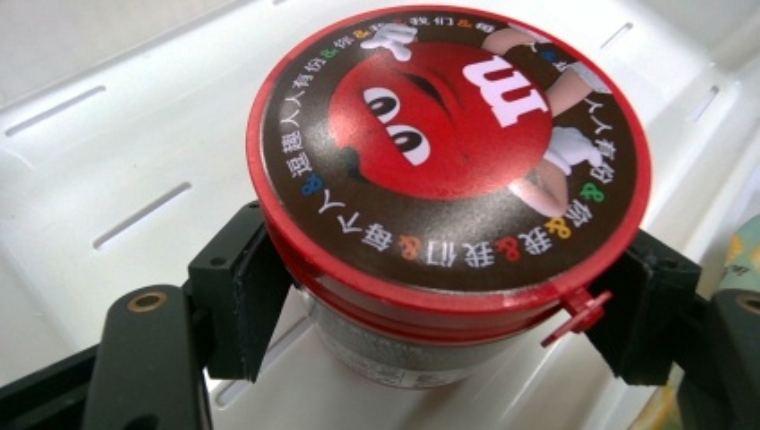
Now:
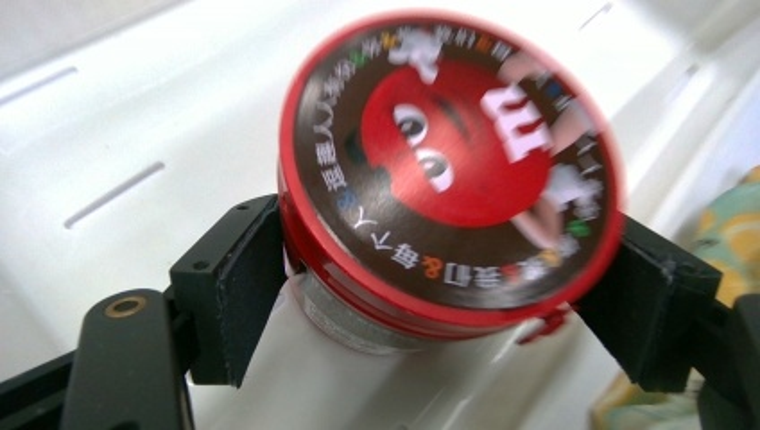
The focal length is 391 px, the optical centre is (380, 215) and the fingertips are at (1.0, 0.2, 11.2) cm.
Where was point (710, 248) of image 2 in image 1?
[742, 274]
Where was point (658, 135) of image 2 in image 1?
[685, 155]
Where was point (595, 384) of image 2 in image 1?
[627, 414]
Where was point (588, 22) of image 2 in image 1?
[611, 39]
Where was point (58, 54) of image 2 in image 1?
[88, 74]
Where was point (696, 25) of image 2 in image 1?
[718, 44]
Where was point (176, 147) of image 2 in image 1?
[202, 167]
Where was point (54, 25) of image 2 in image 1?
[85, 46]
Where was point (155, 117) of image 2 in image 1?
[181, 136]
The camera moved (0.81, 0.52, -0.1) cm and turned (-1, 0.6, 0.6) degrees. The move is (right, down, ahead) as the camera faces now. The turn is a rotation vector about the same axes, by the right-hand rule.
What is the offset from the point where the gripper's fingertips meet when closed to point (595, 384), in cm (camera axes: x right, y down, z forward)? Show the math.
Same point in image 1: (627, 414)
Lens distortion: small
With the camera's turn undone = (627, 414) rotated by (1, -0.6, -0.6) degrees = (621, 402)
Shift in x = 621 - 595 = 26 px
Pixels from centre = 621 - 380 = 241 px
Depth = (focal length * move right - pixels from centre * move ahead) / shift = (391 * 0.81 - 241 * (-0.1)) / 26 = (316.71 - (-24.1)) / 26 = 340.81 / 26 = 13.1 cm
Right of the camera = (x - centre x) * depth / focal length = (595 - 380) * 13.1 / 391 = 7.2 cm
Down from the camera = (y - centre y) * depth / focal length = (384 - 215) * 13.1 / 391 = 5.7 cm
Offset = (right, down, depth) - fingertips = (7.2, 5.7, 13.1) - (1.0, 0.2, 11.2) = (6.2, 5.5, 1.9) cm
Between the fingers? no
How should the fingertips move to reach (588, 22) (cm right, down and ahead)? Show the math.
Same point in image 1: (611, 39)
Lens distortion: small
With the camera's turn undone = (611, 39) rotated by (1, -0.6, -0.6) degrees = (605, 29)
Shift in x = 605 - 588 = 17 px
Pixels from centre = 605 - 380 = 225 px
Depth = (focal length * move right - pixels from centre * move ahead) / shift = (391 * 0.81 - 225 * (-0.1)) / 17 = (316.71 - (-22.5)) / 17 = 339.21 / 17 = 20.0 cm
Right of the camera: about 10.8 cm
Down from the camera: about -10.0 cm
Offset = (right, down, depth) - fingertips = (10.8, -10.0, 20.0) - (1.0, 0.2, 11.2) = (9.8, -10.2, 8.8) cm
Between the fingers? no
